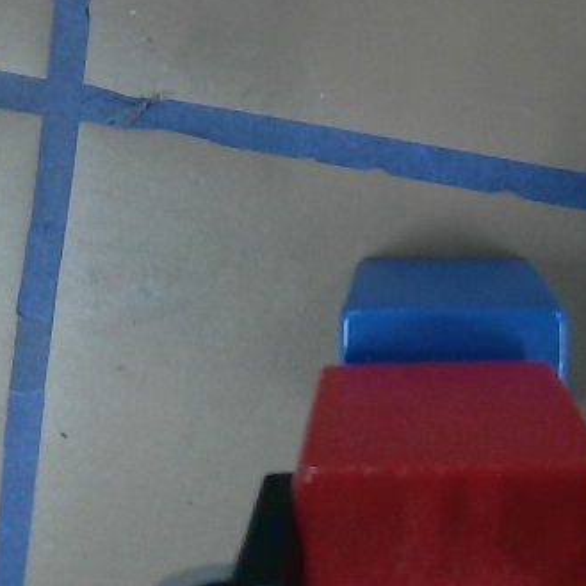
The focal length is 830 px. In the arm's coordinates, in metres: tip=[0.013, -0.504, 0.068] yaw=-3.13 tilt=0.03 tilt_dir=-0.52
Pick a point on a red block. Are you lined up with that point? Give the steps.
Red block: at (455, 480)
Going straight down, the gripper lands at: (442, 515)
Gap right in the image ≈ 0.001 m
Gap up in the image ≈ 0.020 m
Image right, in the arm's axes = (cos(yaw), sin(yaw)) = (cos(-3.13), sin(-3.13)) = (-1.000, -0.012)
Image up, in the arm's axes = (-sin(yaw), cos(yaw)) = (0.012, -1.000)
Move = gap right · image right + gap up · image up = 0.001 · (-1.000, -0.012) + 0.020 · (0.012, -1.000) = (-0.001, -0.020) m
New position = tip + move = (0.013, -0.504) + (-0.001, -0.020) = (0.012, -0.524) m
Length of the move = √((-0.001)² + (-0.020)²) = 0.02002 m
Lined up (within 0.02 m)? 0.02002 ≥ 0.02, so no
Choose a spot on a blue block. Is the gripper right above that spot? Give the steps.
Blue block: at (410, 310)
Going straight down, the gripper lands at: (442, 515)
Gap right in the image ≈ -0.006 m
Gap up in the image ≈ 0.035 m
Image right, in the arm's axes = (cos(yaw), sin(yaw)) = (cos(-3.13), sin(-3.13)) = (-1.000, -0.012)
Image up, in the arm's axes = (-sin(yaw), cos(yaw)) = (0.012, -1.000)
Move = gap right · image right + gap up · image up = -0.006 · (-1.000, -0.012) + 0.035 · (0.012, -1.000) = (0.006, -0.035) m
New position = tip + move = (0.013, -0.504) + (0.006, -0.035) = (0.019, -0.539) m
Length of the move = √(0.006² + (-0.035)²) = 0.036 m
Lined up (within 0.02 m)? 0.036 ≥ 0.02, so no
